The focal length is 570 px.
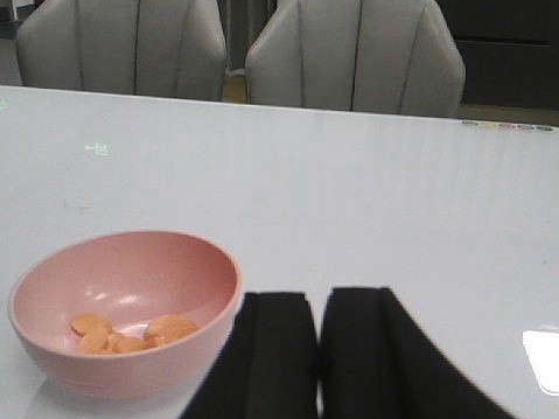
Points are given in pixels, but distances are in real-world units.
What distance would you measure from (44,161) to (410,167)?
16.98 inches

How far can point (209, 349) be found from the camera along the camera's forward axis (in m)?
0.329

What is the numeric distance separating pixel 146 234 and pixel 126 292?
1.65 inches

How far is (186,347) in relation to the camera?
1.028 ft

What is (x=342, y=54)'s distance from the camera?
1.299m

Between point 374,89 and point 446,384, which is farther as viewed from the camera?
point 374,89

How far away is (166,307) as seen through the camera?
1.352 feet

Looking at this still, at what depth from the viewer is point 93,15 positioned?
136.0 centimetres

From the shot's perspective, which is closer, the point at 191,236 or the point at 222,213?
the point at 191,236

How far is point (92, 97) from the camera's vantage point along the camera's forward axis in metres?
0.914

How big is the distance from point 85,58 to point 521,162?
1053mm

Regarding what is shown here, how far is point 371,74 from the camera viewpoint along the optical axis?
1289 millimetres

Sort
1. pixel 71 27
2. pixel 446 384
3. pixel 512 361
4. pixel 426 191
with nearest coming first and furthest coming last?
pixel 446 384
pixel 512 361
pixel 426 191
pixel 71 27

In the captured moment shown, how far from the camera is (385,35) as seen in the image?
1264 millimetres

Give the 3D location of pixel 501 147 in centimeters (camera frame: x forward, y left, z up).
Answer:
(77.3, -30.3, 8.4)

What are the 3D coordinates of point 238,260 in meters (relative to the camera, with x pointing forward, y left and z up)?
(0.494, 0.035, -0.043)

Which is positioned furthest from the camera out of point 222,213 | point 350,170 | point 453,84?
point 453,84

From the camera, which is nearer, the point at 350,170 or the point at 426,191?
the point at 426,191

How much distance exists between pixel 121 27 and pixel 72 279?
1.126 m

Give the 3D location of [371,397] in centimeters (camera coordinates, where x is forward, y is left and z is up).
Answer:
(8.7, -1.4, -2.8)

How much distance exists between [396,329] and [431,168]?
0.629m

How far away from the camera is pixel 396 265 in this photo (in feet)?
1.629

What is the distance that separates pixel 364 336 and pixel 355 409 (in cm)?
1.8
